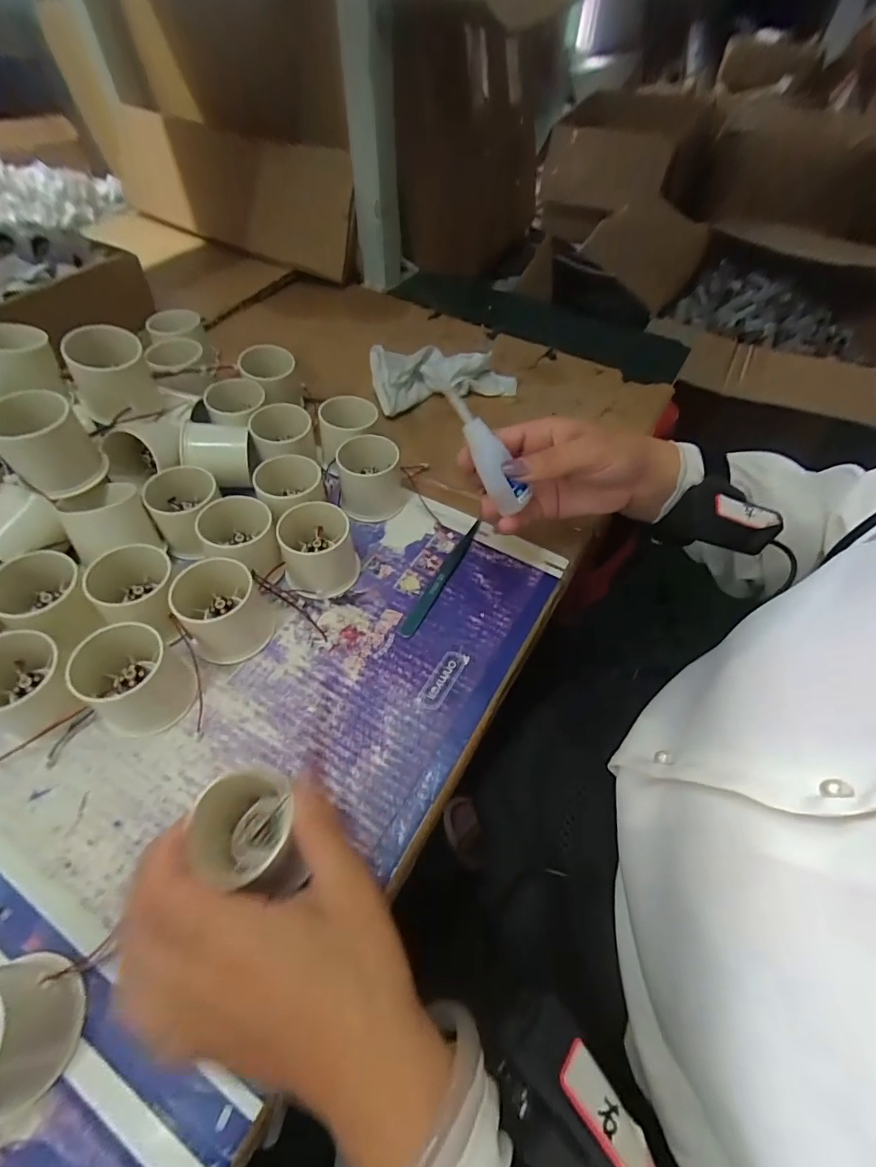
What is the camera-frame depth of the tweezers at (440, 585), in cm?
38.1
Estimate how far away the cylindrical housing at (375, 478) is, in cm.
41.1
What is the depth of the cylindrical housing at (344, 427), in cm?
43.5
